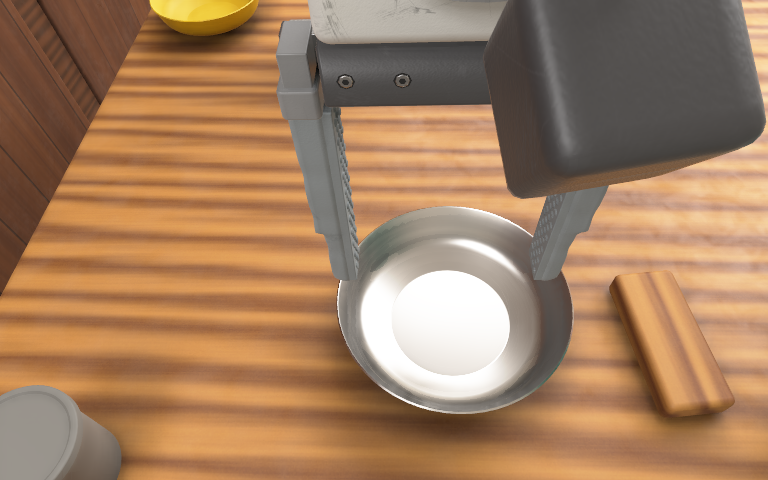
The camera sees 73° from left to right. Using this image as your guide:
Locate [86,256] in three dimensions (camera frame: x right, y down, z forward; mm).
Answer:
(-344, 19, 596)

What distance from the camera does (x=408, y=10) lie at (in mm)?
120

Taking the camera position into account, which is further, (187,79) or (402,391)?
(187,79)

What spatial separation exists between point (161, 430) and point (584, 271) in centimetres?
45.3

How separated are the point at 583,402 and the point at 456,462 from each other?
0.131 m

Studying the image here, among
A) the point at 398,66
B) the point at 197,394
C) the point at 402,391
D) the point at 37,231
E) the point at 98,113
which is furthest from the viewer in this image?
the point at 98,113

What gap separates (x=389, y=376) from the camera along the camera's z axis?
0.478 meters

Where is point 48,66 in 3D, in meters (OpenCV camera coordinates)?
(-0.766, -0.396, 1.178)

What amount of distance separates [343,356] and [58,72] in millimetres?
1146

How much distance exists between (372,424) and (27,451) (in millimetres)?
270

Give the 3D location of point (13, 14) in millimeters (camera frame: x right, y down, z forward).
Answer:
(-771, -469, 1074)

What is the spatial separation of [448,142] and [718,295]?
1.162 ft

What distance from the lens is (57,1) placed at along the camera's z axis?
1210 millimetres

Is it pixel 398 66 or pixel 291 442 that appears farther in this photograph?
pixel 291 442

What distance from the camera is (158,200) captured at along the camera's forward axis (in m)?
0.643

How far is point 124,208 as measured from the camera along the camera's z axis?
0.637 meters

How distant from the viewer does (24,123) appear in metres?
1.103

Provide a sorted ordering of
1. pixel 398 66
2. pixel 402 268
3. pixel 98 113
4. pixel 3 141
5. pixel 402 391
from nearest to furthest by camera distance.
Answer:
pixel 398 66 < pixel 402 391 < pixel 402 268 < pixel 98 113 < pixel 3 141

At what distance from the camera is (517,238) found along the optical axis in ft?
1.749

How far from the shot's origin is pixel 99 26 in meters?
1.376

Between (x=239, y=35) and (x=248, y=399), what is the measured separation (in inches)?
24.27

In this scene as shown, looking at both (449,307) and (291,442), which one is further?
(449,307)

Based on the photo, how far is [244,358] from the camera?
0.515 metres
